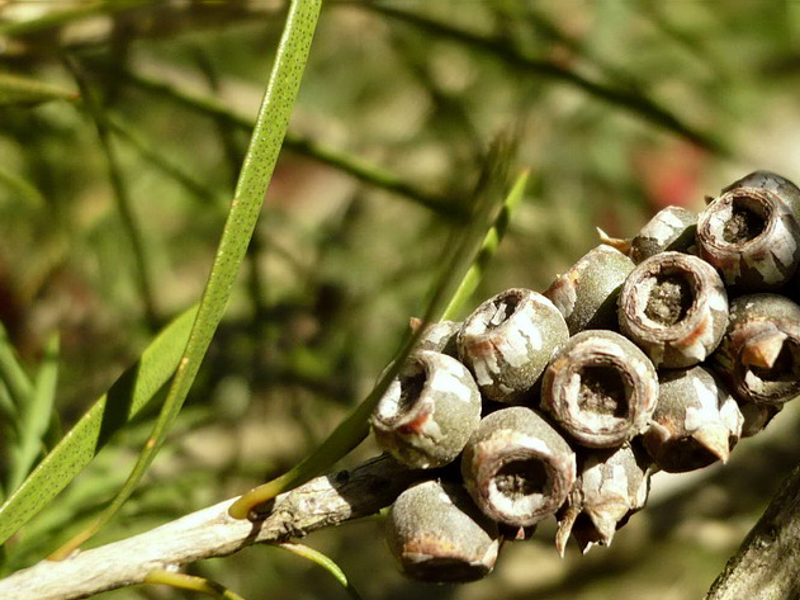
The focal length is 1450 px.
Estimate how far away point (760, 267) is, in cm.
8.0
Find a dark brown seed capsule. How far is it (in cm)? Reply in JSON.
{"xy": [600, 388], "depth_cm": 7.9}
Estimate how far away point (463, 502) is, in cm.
8.0
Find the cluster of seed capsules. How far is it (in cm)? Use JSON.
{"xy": [626, 373], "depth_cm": 7.8}
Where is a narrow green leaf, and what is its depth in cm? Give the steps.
Position in the image: (435, 308)
Edge pixels: (237, 518), (511, 137)
Span in the image = sqrt((511 - 237)^2 + (518 - 137)^2) = 469 px
Real span: about 2.4 cm
Distance from the camera = focal length * real span / span in the image = 1450 * 2.4 / 469 = 7.4 cm
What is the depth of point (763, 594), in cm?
8.2
